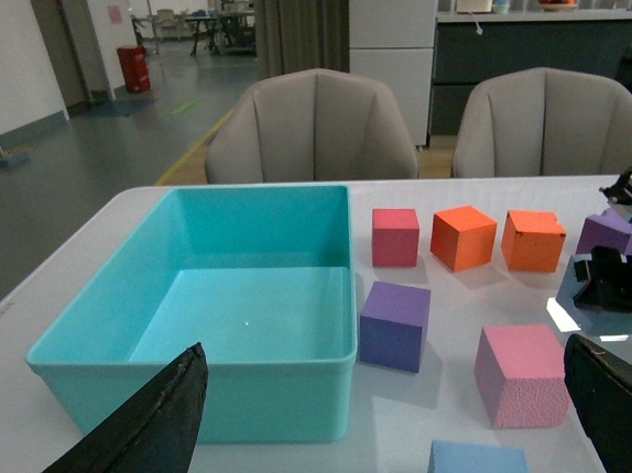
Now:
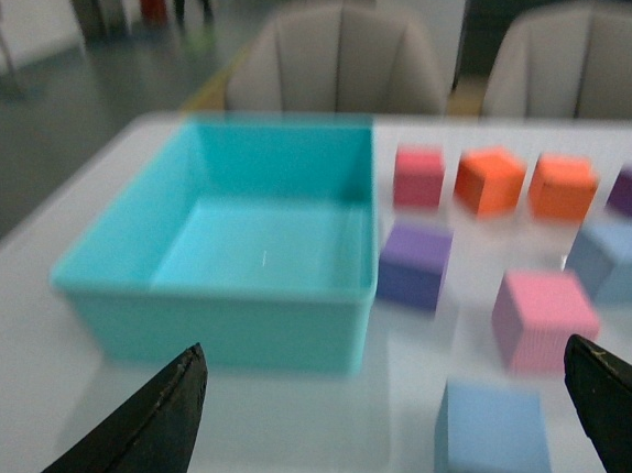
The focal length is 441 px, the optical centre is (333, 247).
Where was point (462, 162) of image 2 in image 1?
[437, 218]
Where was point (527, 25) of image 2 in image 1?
[489, 88]
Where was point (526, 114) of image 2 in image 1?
[495, 170]
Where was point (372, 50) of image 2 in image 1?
[346, 115]
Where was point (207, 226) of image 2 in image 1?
[188, 291]
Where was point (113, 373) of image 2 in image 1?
hidden
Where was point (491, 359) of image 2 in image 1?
[477, 414]
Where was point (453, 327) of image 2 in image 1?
[437, 383]
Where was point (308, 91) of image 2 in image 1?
[287, 155]
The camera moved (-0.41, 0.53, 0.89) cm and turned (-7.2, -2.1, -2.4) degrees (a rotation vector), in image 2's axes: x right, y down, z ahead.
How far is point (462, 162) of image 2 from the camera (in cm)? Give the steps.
Match in image 1: (437, 218)
Lens distortion: small
Without the rotation = (437, 218) rotated by (7.2, 2.1, 2.4) degrees = (458, 166)
Parallax in x = 458 - 462 = -4 px, too small to triangulate
Depth by eye ≈ 55.6 cm
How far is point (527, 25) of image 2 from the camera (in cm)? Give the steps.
Match in image 1: (489, 88)
Lens distortion: small
Without the rotation = (489, 88) rotated by (7.2, 2.1, 2.4) degrees = (525, 27)
Parallax in x = 525 - 527 = -2 px, too small to triangulate
Depth by eye ≈ 93.5 cm
